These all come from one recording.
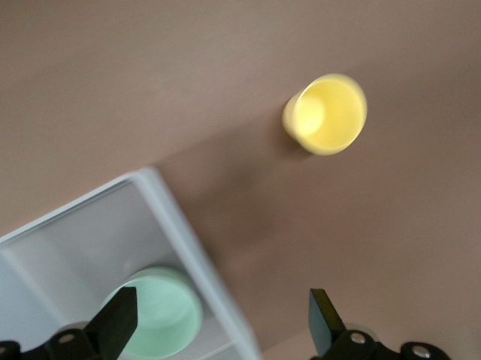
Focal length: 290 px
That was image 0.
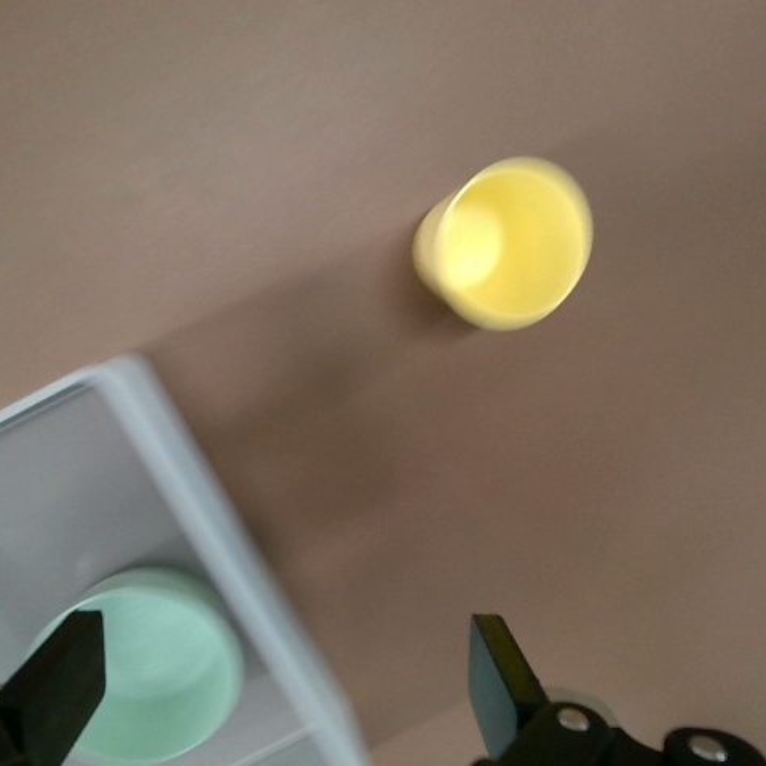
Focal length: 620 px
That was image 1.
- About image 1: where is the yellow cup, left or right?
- Right.
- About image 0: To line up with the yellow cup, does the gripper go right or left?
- Right.
